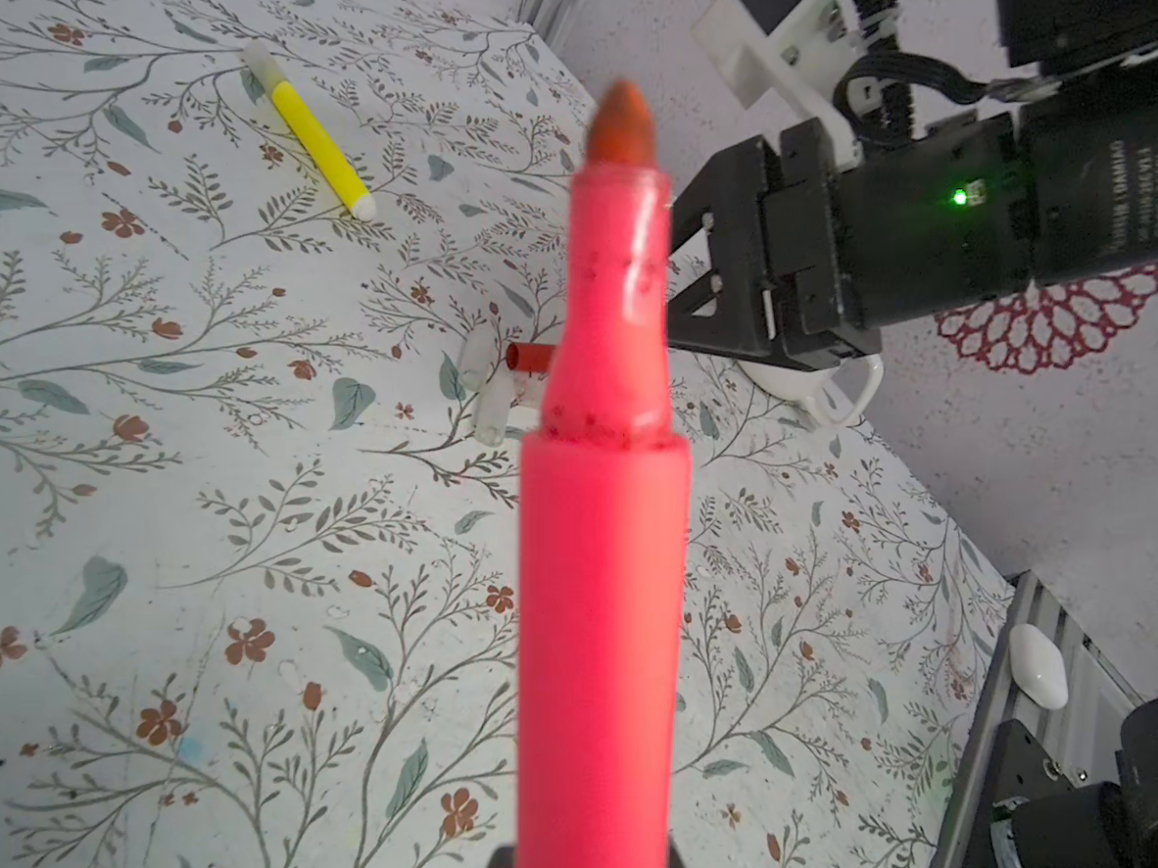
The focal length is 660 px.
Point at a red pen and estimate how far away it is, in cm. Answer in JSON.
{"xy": [608, 455], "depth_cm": 5.3}
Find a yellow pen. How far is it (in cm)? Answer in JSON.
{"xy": [256, 55], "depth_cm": 40.7}
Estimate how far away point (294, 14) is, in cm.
47.3
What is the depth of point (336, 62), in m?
0.465
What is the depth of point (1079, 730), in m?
0.508
